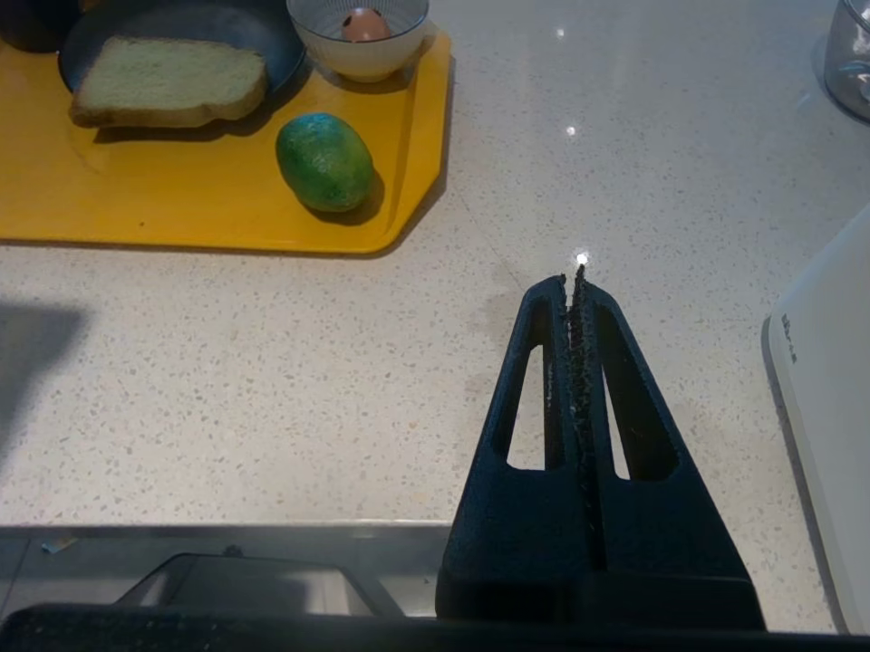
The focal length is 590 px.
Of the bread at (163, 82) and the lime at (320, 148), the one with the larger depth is the bread.
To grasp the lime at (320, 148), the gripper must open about 59 millimeters.
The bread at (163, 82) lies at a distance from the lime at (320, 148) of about 171 millimeters.
